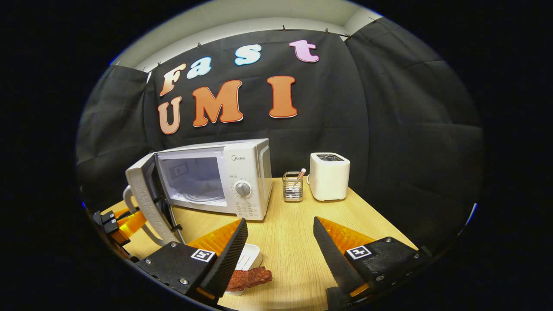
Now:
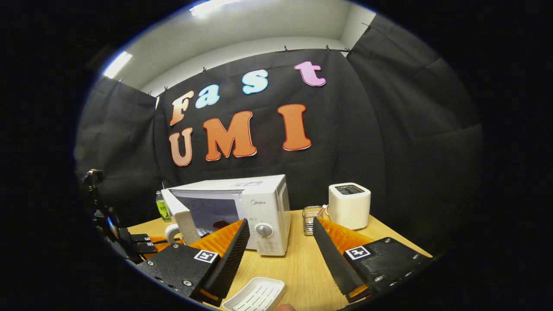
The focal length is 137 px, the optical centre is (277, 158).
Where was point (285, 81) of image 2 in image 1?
[278, 56]
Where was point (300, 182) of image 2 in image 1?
[283, 149]
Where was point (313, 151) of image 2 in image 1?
[298, 120]
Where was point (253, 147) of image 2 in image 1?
[240, 113]
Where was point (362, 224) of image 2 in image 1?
[340, 195]
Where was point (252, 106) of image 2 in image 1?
[243, 76]
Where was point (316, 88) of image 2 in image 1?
[308, 64]
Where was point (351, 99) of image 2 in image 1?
[342, 78]
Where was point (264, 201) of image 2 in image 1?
[244, 156]
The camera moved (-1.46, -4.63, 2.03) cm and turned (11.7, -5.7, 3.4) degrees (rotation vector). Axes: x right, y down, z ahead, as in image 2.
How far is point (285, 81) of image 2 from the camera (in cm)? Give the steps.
In image 1: (278, 56)
Lens distortion: too large to triangulate
Depth by eye: about 74.8 cm
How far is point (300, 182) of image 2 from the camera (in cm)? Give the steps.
In image 1: (283, 149)
Lens distortion: small
With the camera's turn undone = (283, 149) rotated by (-11.7, 5.7, -3.4) degrees = (297, 176)
Parallax in y = 176 - 182 = -6 px, too small to triangulate
Depth by eye: about 72.8 cm
